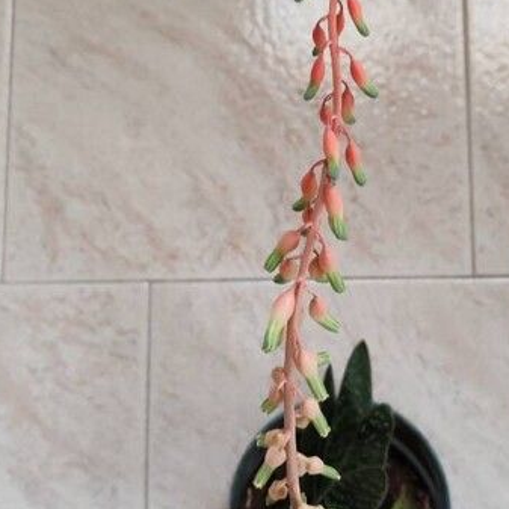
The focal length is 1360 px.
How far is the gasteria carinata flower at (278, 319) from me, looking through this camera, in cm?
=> 55.7 cm
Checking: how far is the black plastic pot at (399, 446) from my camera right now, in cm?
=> 72.2 cm
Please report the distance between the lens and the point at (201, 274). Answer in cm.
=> 76.7 cm
